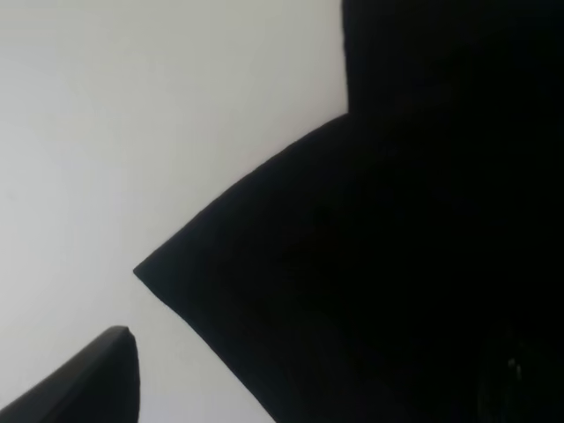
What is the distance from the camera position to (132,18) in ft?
0.548

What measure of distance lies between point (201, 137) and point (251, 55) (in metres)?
0.031

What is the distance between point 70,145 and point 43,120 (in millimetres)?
11

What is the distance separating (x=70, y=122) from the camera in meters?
0.177

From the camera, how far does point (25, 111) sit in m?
0.173

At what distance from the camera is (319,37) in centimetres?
16.5

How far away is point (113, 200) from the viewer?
18.5 centimetres

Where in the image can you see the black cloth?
(397, 263)

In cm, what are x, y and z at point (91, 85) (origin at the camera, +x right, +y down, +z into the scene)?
(-6.3, -4.2, 17.4)

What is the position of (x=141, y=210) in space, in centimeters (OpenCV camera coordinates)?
(-5.0, -0.2, 18.5)

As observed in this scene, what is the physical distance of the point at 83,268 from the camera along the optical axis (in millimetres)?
191

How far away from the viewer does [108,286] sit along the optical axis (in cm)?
19.3

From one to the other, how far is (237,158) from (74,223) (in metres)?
0.062

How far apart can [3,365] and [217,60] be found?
0.445 ft

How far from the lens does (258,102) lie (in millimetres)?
173
